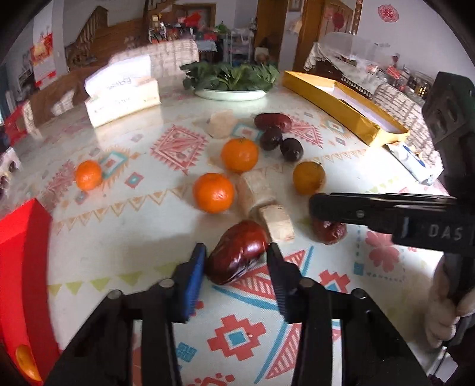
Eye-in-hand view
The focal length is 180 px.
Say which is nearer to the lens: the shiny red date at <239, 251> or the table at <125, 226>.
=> shiny red date
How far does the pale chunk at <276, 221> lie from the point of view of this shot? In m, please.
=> 0.120
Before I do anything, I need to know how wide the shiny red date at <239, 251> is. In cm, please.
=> 2.5
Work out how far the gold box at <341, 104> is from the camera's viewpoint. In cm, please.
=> 27.8
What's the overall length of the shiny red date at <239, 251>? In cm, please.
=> 4.8
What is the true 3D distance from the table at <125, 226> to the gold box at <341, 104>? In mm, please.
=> 393
